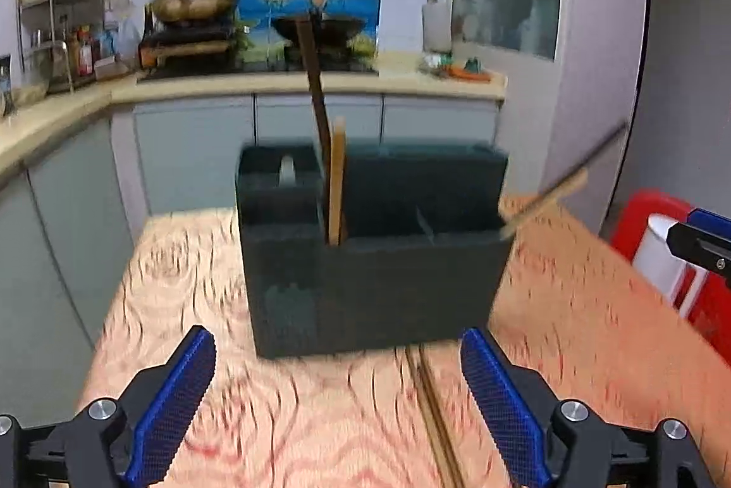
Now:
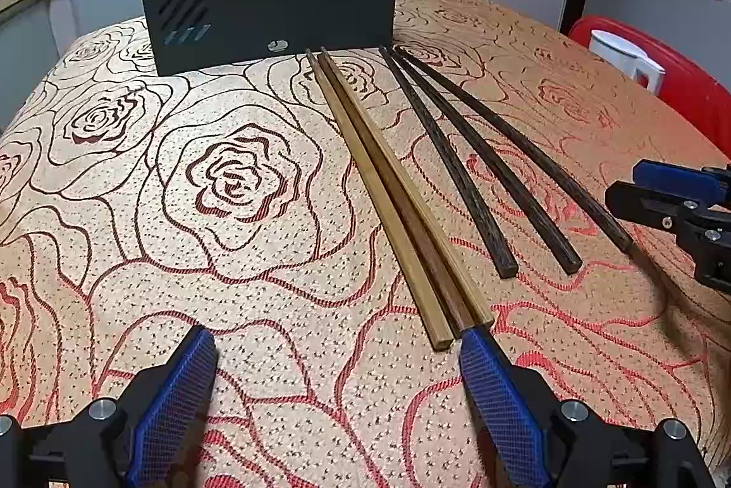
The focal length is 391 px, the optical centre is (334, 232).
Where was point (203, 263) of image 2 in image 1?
out of view
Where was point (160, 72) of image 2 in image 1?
[259, 350]
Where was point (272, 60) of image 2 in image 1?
[373, 359]
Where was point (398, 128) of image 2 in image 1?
[489, 480]
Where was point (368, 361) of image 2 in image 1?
out of view
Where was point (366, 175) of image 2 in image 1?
out of view
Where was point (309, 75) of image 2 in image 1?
[412, 397]
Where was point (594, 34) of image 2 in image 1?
[646, 223]
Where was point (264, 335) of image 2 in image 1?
out of view
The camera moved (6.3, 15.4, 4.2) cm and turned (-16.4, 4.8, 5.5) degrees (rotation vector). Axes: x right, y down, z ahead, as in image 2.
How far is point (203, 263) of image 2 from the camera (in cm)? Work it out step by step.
Same point in image 1: out of view, so can't triangulate
Estimated depth ~ 14.8 cm
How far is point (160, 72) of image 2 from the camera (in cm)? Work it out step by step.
Same point in image 1: (259, 350)
Lens distortion: too large to triangulate
Estimated depth ~ 28.4 cm
